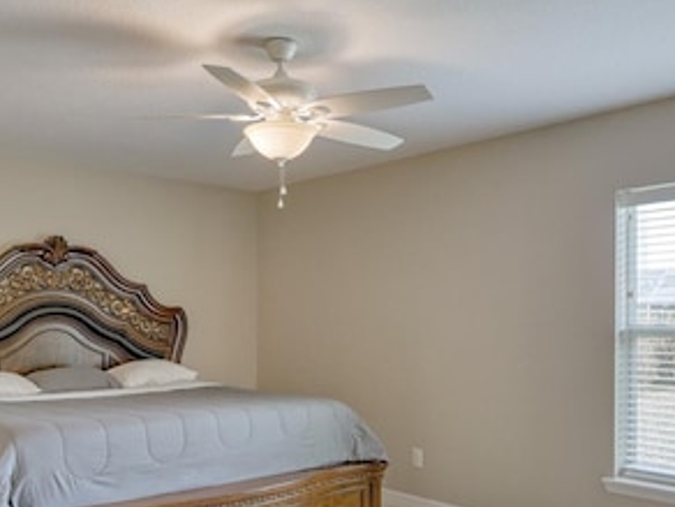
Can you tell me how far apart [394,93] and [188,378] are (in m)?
3.25

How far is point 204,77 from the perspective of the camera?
11.9 feet

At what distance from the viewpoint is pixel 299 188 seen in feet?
20.4

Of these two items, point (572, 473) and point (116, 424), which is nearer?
point (116, 424)

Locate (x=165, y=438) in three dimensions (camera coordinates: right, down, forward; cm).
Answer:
(-82, 88, 346)

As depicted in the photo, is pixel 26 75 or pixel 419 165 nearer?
pixel 26 75

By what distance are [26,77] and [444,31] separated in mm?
1969

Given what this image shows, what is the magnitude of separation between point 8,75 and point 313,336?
3154 millimetres

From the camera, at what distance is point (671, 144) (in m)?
3.97

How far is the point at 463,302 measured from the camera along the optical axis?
4.91 meters

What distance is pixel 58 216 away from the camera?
547 centimetres

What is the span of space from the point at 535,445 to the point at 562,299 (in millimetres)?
896

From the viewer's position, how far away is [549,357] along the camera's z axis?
440 centimetres

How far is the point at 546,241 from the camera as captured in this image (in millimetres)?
4482

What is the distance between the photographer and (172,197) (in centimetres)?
609

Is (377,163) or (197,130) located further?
(377,163)

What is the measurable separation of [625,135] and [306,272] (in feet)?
9.16

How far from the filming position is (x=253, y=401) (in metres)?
4.13

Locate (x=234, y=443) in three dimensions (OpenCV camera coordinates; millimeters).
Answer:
(-521, 963, 3688)

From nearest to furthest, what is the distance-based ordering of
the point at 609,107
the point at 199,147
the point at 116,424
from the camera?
the point at 116,424
the point at 609,107
the point at 199,147

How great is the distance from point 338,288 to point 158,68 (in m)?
2.70

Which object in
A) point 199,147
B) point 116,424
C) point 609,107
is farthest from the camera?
point 199,147

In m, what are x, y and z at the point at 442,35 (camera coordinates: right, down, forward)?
(0.43, -0.87, 3.15)
